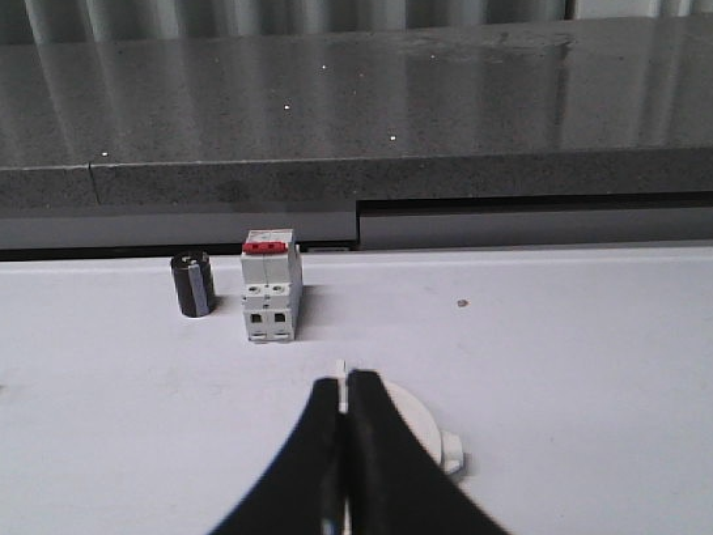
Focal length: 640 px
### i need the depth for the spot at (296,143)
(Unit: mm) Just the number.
582

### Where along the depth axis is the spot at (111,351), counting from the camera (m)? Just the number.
0.482

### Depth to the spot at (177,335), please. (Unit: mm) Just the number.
494

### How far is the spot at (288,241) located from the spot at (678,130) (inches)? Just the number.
13.9

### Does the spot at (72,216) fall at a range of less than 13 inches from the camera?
no

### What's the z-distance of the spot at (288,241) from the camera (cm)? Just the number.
47.3

